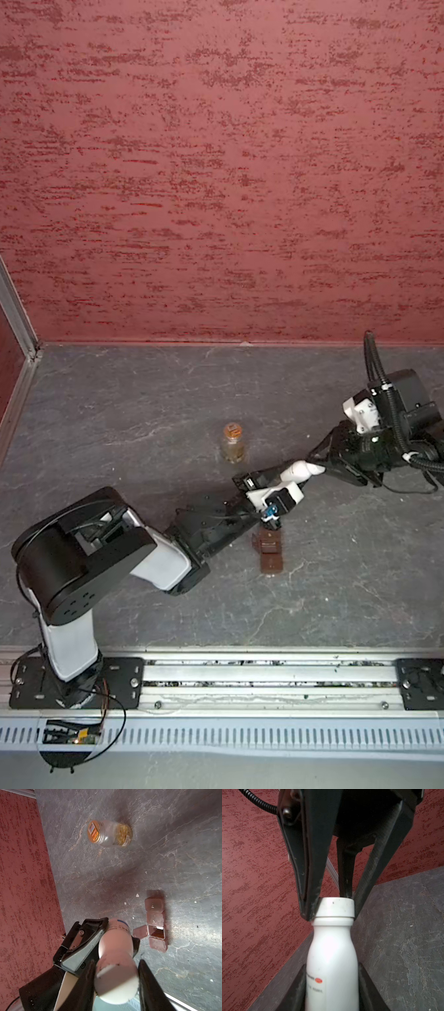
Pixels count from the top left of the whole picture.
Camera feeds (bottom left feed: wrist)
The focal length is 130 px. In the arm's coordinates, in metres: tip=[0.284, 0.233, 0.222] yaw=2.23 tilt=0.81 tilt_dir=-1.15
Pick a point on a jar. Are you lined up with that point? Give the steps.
Jar: pixel (108, 834)
Going straight down, the gripper lands at: (113, 968)
Gap right in the picture ≈ -0.141 m
Gap up in the picture ≈ 0.113 m
Picture right, in the arm's axes = (cos(yaw), sin(yaw)) = (cos(2.23), sin(2.23)) = (-0.612, 0.790)
Picture up, in the arm's axes = (-sin(yaw), cos(yaw)) = (-0.790, -0.612)
Move = gap right × picture right + gap up × picture up = -0.141 × (-0.612, 0.790) + 0.113 × (-0.790, -0.612) = (-0.003, -0.181) m
Target = tip + move = (0.284, 0.233) + (-0.003, -0.181) = (0.281, 0.052) m
Length of the move = √((-0.003)² + (-0.181)²) = 0.181 m
Lined up (within 0.02 m)? 0.181 ≥ 0.02, so no
